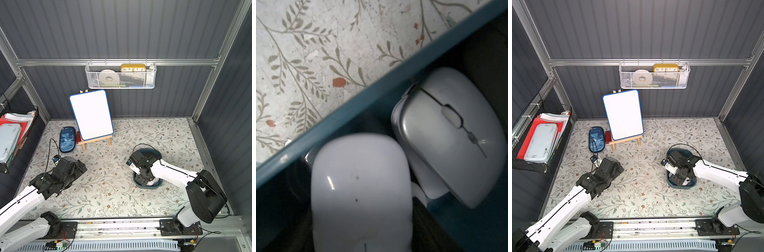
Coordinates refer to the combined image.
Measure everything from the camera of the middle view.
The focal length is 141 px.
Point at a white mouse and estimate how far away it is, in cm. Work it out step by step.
Location: (359, 185)
Opposite edges: (311, 192), (411, 192)
Size in pixels = 411 - 311 = 100 px
True size ≈ 5.1 cm
Distance from the camera = focal length × true size / size in pixels = 141 × 5.1 / 100 = 7.2 cm
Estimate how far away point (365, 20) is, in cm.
10.4
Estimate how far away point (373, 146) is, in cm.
7.1
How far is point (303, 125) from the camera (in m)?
0.114
